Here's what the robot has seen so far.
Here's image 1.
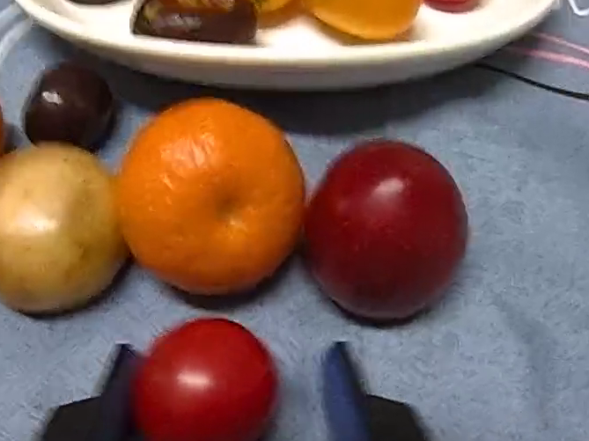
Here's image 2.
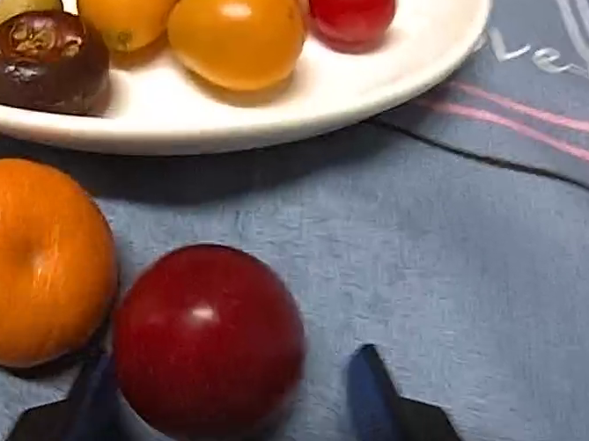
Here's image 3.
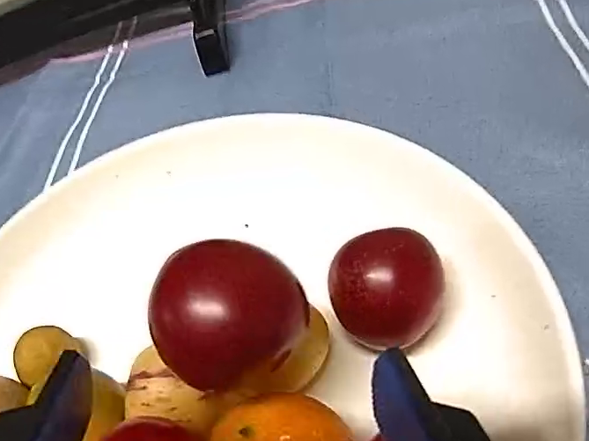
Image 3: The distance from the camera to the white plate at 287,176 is 23.1 cm.
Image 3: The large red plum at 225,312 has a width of 4.0 cm.
